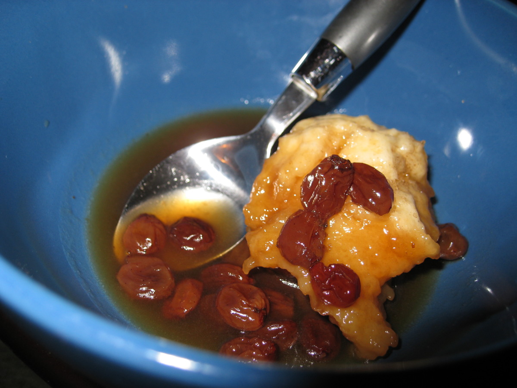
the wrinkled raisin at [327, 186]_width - 11 mm.
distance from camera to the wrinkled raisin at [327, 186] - 141 mm.
